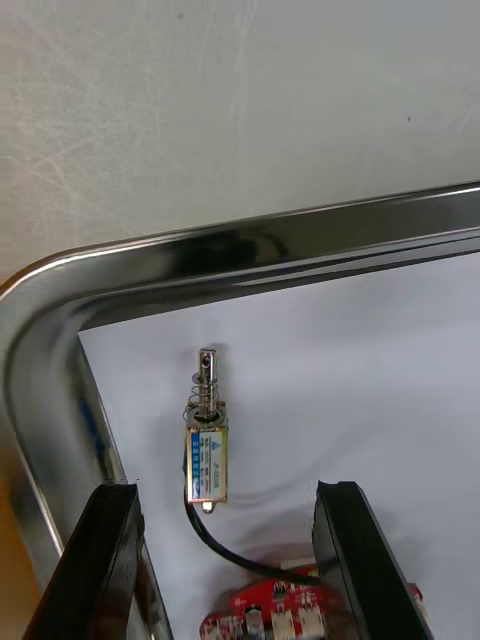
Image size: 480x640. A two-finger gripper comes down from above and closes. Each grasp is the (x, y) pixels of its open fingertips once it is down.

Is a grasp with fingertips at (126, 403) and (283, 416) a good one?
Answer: Yes

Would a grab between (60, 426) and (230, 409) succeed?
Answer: No

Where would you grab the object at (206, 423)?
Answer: [[152, 415], [258, 416]]

